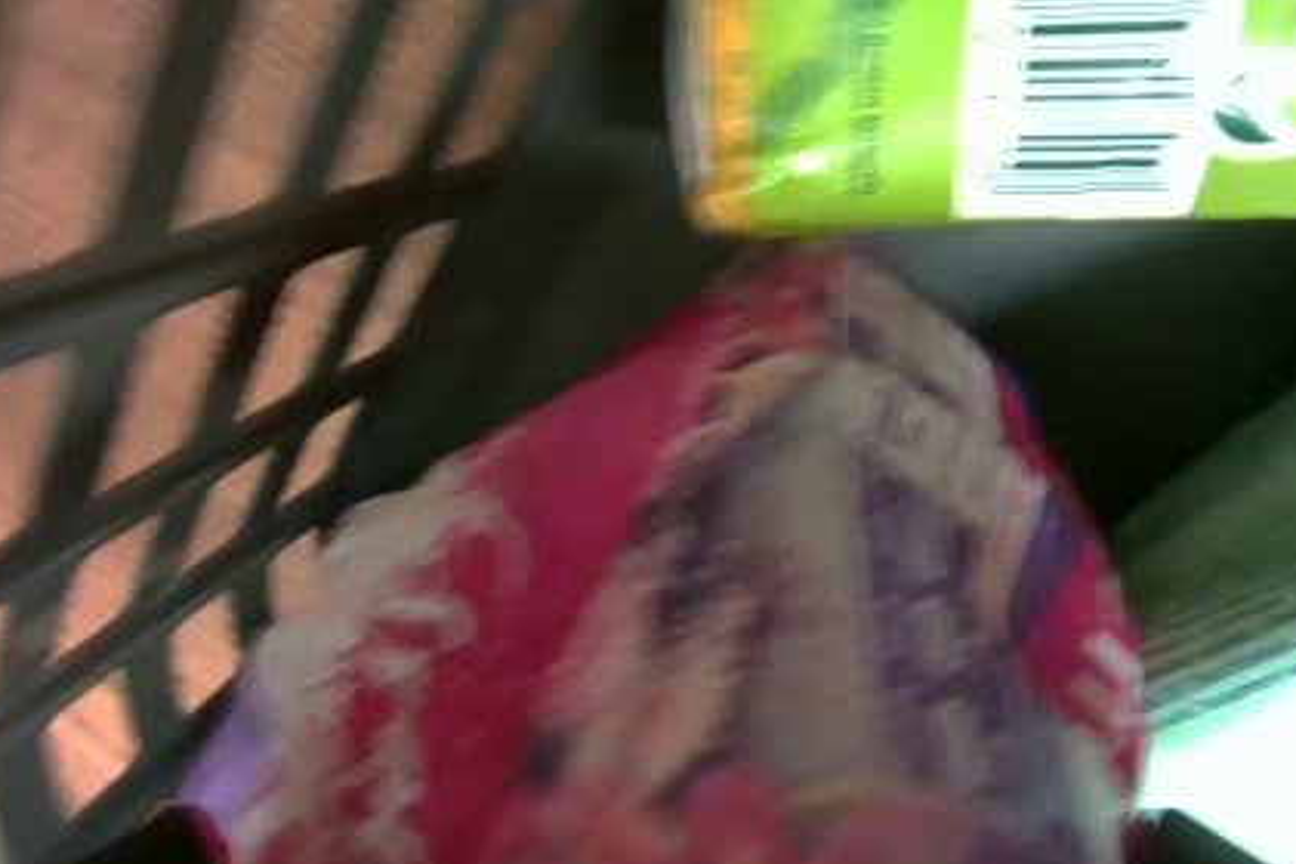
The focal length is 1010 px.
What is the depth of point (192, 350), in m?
0.109
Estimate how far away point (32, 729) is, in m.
0.130
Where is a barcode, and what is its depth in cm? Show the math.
Position in the image: (1106, 23)
Opposite edges: (967, 81), (1223, 81)
Size in pixels = 1223 − 967 = 256 px
Physical size ≈ 2.1 cm
Distance from the camera = focal length × physical size ÷ size in pixels = 1010 × 2.1 ÷ 256 = 8.3 cm
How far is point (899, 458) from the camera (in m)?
0.088
